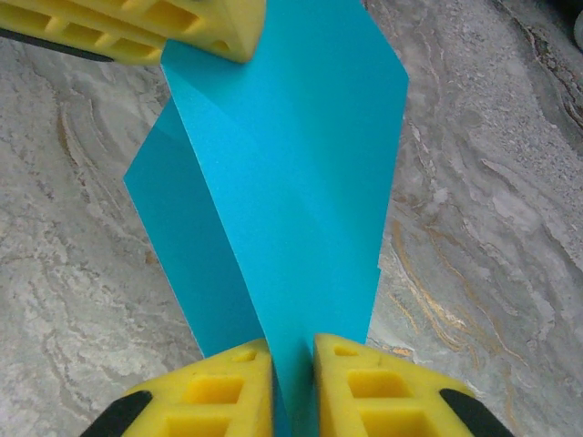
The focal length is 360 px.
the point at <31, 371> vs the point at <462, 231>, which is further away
The point at <462, 231> is further away.

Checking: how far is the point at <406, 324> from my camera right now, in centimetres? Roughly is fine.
About 13 centimetres.

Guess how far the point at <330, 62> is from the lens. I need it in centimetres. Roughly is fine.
The depth is 12 centimetres.

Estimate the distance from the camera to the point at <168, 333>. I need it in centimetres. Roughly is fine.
Roughly 11 centimetres from the viewpoint.

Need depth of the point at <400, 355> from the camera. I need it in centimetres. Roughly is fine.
12 centimetres from the camera.

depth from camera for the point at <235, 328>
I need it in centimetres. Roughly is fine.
Around 11 centimetres.

